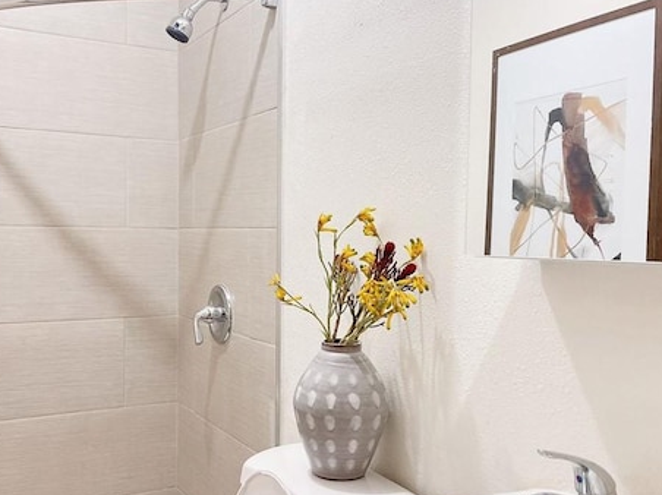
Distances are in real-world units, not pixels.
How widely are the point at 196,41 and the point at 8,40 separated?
503 millimetres

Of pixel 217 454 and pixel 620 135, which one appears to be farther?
pixel 217 454

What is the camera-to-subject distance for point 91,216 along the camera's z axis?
76.3 inches

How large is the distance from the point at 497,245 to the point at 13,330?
1435 mm

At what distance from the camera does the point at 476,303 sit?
1001 millimetres

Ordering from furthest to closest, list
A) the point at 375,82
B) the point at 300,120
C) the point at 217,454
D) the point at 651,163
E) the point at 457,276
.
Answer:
1. the point at 217,454
2. the point at 300,120
3. the point at 375,82
4. the point at 457,276
5. the point at 651,163

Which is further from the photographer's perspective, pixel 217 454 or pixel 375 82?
pixel 217 454

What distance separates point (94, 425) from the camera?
6.40ft

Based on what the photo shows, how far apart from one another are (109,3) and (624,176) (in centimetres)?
164

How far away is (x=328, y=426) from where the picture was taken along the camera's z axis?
108 cm

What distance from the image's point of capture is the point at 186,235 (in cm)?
201

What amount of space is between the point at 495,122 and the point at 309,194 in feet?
1.86

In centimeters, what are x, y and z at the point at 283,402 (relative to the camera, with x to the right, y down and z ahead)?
(-11, 35, 155)

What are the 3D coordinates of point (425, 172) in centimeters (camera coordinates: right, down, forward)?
(15, -12, 110)

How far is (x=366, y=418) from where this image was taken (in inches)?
42.6

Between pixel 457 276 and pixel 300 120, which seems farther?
pixel 300 120

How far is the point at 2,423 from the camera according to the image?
5.98 ft

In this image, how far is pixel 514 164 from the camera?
0.90 meters

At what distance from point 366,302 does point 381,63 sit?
0.43m

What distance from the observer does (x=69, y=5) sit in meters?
1.90

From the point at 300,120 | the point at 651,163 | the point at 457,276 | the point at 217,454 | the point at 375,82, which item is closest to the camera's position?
the point at 651,163

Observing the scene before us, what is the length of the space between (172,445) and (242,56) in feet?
3.83

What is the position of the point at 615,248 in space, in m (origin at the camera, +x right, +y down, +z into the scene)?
(0.31, 0.00, 0.77)
